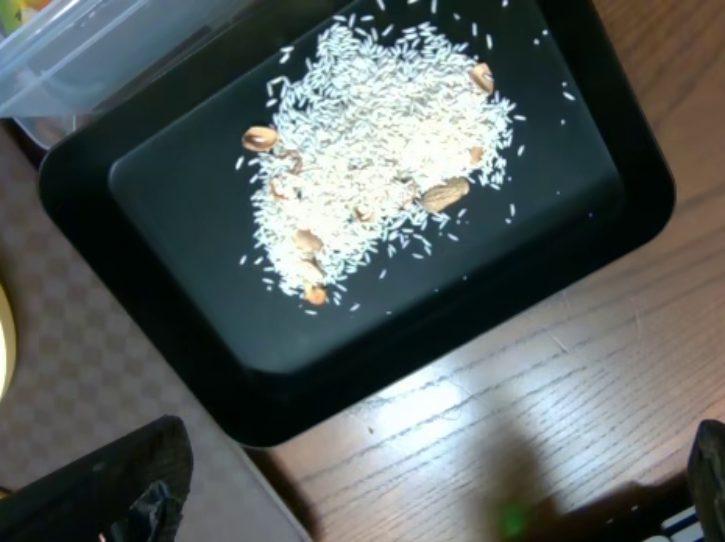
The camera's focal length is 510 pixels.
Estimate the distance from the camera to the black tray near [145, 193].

approximately 11.0 inches

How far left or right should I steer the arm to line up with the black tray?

left by 6.4 inches

